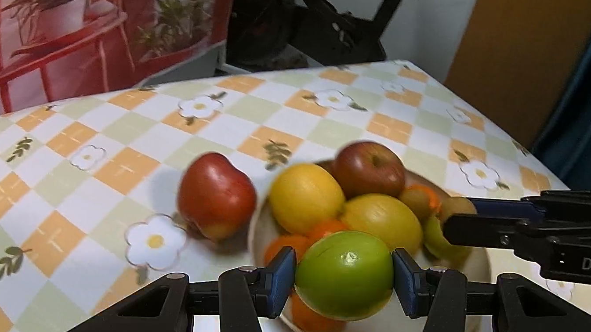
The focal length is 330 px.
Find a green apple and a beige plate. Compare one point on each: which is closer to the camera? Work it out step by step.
Green apple: pixel (344, 274), depth ≈ 12.7 cm
Beige plate: pixel (259, 232), depth ≈ 22.5 cm
Depths: 12.7 < 22.5
Closer to the camera: green apple
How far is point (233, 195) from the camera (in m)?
0.220
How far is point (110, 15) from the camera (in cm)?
63.7
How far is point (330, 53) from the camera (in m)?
1.223
